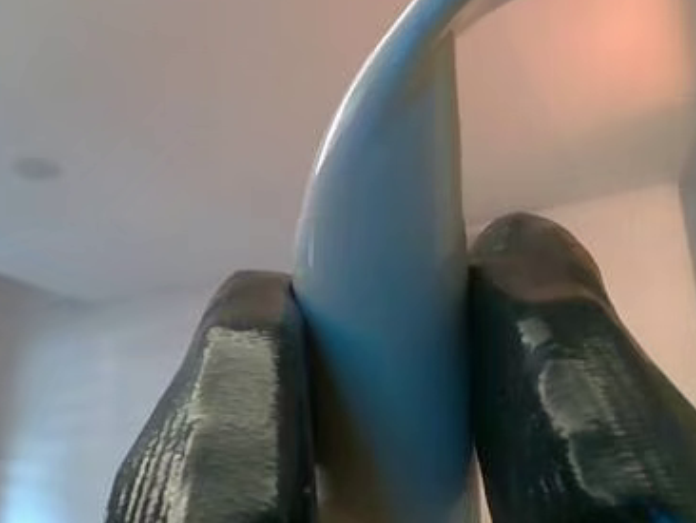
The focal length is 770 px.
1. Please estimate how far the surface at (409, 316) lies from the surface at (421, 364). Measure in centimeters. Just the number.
0.6
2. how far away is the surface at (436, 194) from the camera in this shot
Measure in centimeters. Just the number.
8.1
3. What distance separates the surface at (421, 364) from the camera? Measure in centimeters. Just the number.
8.3
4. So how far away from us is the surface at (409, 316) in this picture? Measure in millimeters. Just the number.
82
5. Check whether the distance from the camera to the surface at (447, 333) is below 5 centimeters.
nope
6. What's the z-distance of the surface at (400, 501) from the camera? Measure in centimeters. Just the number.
8.7
